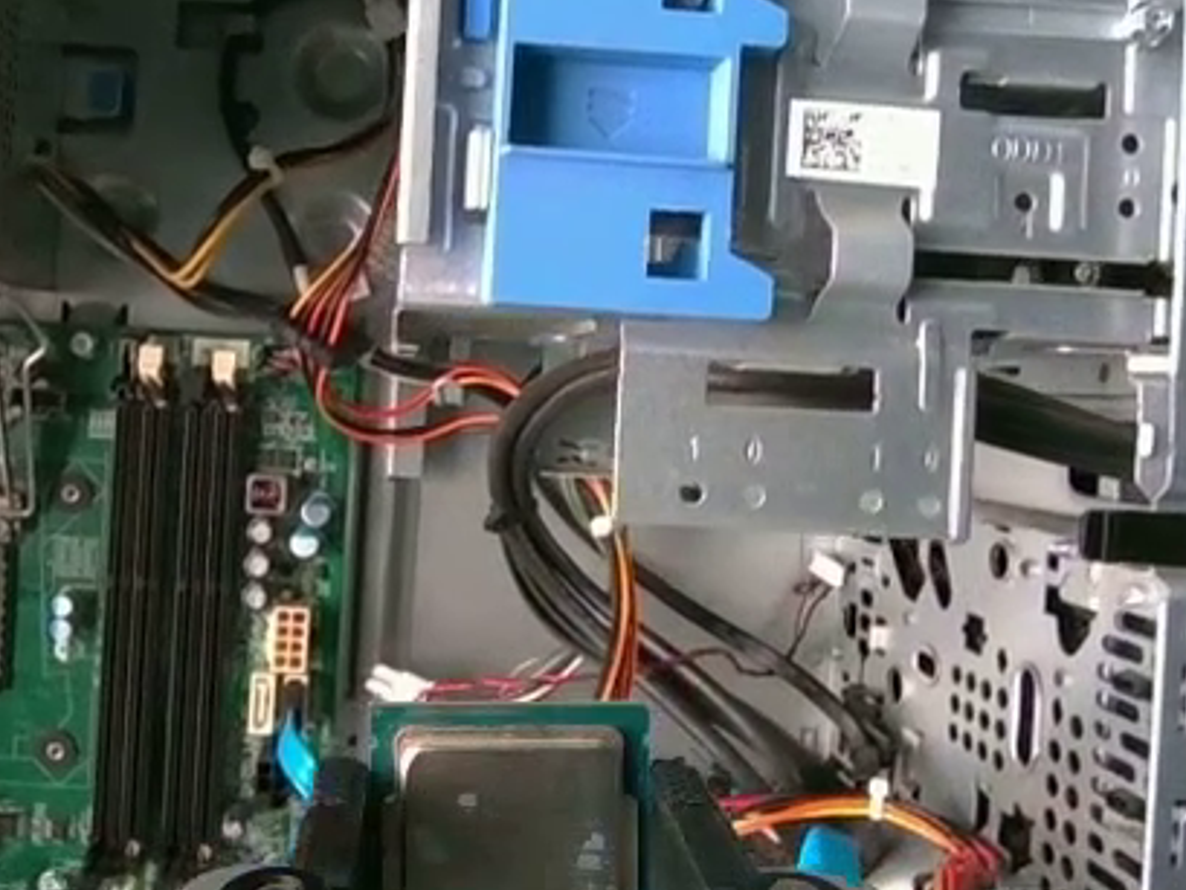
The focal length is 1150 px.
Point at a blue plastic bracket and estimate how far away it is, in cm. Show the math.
Location: (633, 18)
Opposite edges: (501, 51), (741, 64)
Span in pixels = √((741 - 501)² + (64 - 51)²) = 240 px
Real span ≈ 3.8 cm
Distance = focal length × real span / span in pixels = 1150 × 3.8 / 240 = 18.2 cm
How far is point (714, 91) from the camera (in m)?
0.187
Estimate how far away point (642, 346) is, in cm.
19.0
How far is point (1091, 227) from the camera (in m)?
0.193
